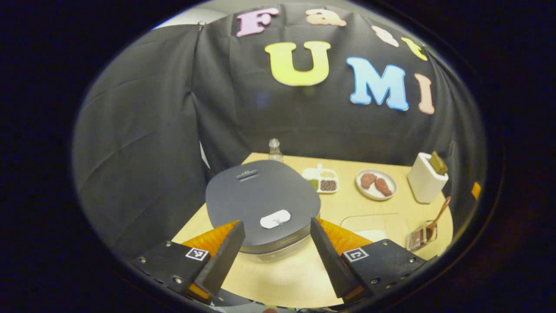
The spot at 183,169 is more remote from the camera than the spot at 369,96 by 211 mm.
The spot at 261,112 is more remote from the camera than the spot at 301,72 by 156 mm.
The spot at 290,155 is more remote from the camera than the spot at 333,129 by 138 mm.
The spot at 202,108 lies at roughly 727 mm from the camera.
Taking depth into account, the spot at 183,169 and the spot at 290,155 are 685 mm apart.
